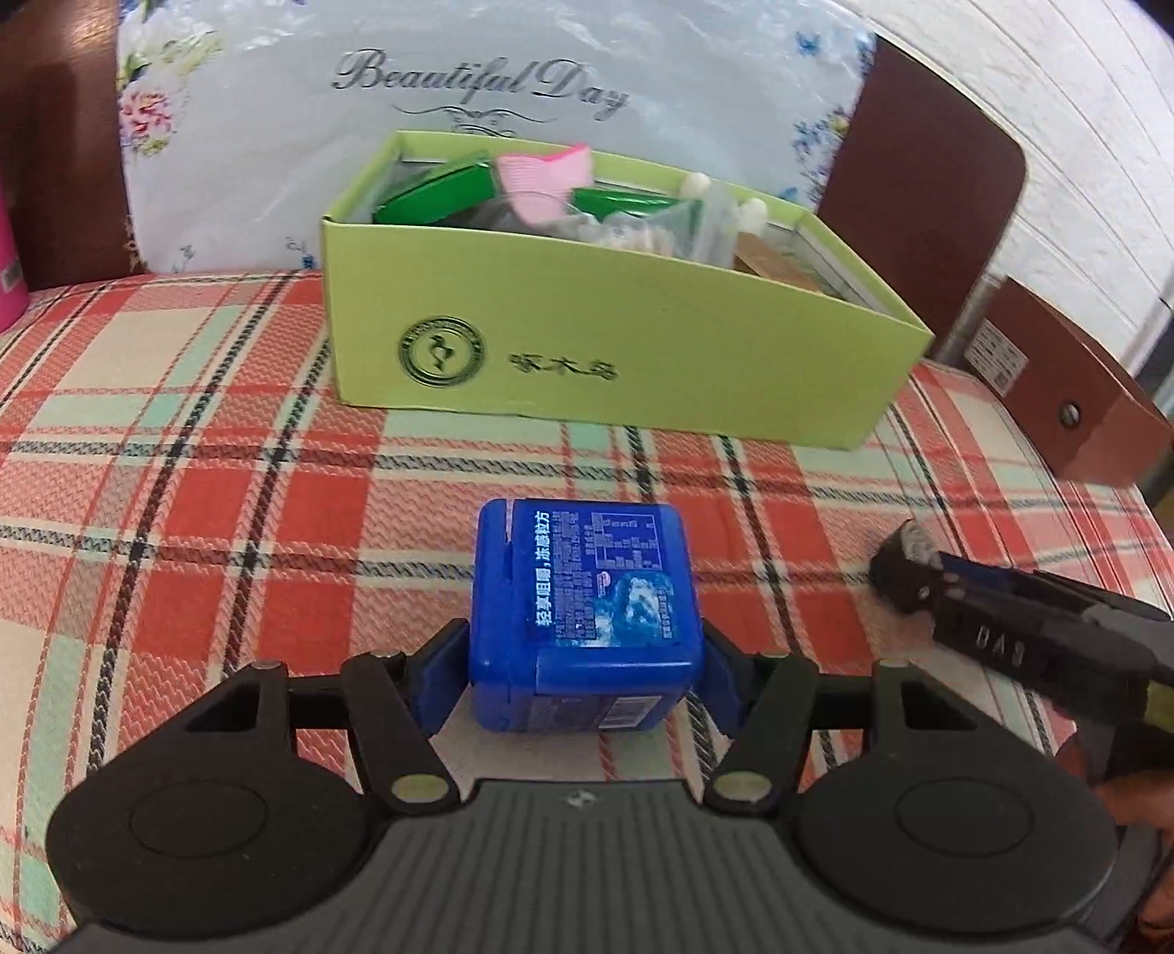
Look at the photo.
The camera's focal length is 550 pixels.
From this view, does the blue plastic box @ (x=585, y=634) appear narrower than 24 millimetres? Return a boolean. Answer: False
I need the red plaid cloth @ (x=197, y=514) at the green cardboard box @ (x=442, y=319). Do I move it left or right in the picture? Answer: right
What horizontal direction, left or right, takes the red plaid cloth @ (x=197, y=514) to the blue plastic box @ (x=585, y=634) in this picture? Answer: right
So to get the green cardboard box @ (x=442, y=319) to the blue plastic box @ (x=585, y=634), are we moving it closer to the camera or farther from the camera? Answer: closer
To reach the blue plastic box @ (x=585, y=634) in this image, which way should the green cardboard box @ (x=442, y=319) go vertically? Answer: down
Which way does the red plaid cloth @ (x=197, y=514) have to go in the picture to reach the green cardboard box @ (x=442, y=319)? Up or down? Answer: up
